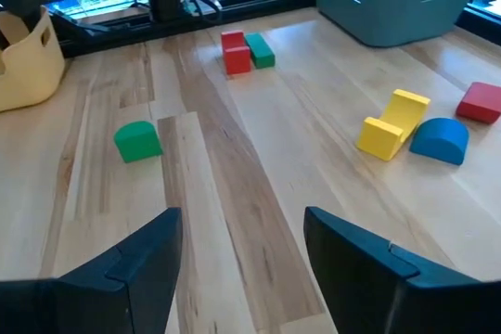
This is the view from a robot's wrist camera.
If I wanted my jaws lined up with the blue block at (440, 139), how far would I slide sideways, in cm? right: 16.4
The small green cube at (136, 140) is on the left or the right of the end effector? left
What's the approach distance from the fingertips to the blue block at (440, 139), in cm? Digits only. 13.4
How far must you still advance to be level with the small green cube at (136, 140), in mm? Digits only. 169
